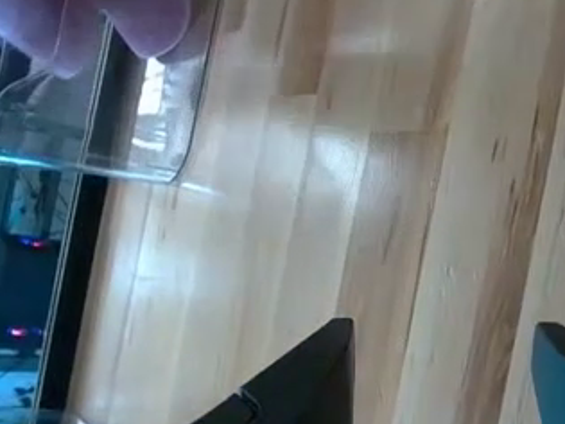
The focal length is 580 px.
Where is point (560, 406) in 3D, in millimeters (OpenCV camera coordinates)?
(43, 31, 83)

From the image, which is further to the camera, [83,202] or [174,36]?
[83,202]

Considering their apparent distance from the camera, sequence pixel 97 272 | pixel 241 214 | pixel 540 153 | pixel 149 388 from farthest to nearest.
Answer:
pixel 97 272
pixel 149 388
pixel 241 214
pixel 540 153

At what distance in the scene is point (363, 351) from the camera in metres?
0.220

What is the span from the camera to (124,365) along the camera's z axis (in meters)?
0.415

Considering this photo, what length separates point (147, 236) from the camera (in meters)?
0.419

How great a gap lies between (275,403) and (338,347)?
20 millimetres

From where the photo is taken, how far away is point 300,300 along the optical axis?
260mm

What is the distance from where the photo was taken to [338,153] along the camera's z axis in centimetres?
25.6

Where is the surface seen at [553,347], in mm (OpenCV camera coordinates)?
(43, 21, 85)

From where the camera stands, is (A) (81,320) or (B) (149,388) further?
(A) (81,320)

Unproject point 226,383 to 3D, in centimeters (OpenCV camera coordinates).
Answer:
(-2.7, 8.7, 30.0)

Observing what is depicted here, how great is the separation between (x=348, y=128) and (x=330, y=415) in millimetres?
187

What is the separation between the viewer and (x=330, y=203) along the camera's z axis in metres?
0.254

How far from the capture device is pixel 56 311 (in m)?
0.511

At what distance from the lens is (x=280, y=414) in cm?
6.8

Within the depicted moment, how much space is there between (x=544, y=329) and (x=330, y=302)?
0.150 m

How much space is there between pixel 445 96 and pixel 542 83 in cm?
4.1

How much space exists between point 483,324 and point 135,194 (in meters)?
0.327

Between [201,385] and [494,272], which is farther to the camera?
[201,385]

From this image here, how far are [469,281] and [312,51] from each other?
0.152 meters

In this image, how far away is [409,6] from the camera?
0.769ft

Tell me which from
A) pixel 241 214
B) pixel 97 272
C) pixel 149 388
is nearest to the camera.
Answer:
pixel 241 214
